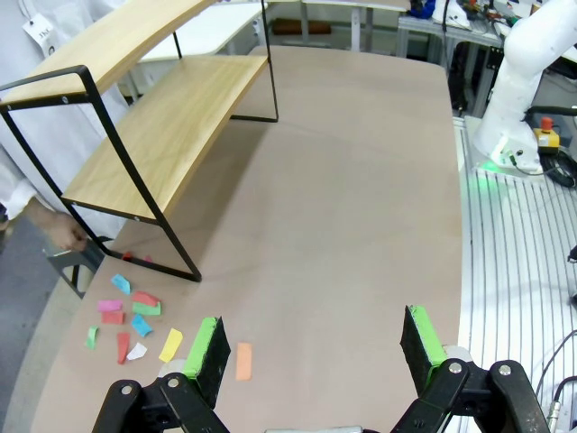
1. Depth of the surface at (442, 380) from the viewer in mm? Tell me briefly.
That's 87 mm.
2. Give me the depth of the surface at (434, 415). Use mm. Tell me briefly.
About 74 mm.
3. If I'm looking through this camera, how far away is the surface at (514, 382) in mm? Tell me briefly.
Its depth is about 78 mm.
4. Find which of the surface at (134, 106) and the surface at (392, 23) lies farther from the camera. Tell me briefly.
It's the surface at (392, 23).
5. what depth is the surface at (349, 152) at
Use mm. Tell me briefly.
About 629 mm from the camera.
